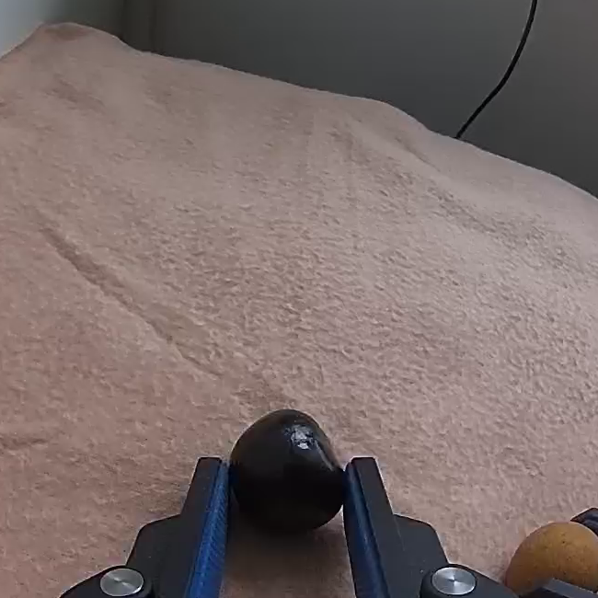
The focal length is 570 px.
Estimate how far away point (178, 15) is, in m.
0.352
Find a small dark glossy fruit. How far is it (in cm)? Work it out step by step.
Position in the image: (285, 468)
Opposite edges: (258, 419), (310, 531)
Span in the image = √((310 − 258)² + (531 − 419)²) = 123 px
Actual span ≈ 2.6 cm
Distance = focal length × actual span ÷ span in the image = 570 × 2.6 ÷ 123 = 12.0 cm
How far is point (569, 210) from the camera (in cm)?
24.8
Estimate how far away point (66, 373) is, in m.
0.128
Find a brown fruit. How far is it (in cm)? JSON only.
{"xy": [557, 556], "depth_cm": 11.5}
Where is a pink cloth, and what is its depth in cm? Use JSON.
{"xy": [207, 234], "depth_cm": 17.0}
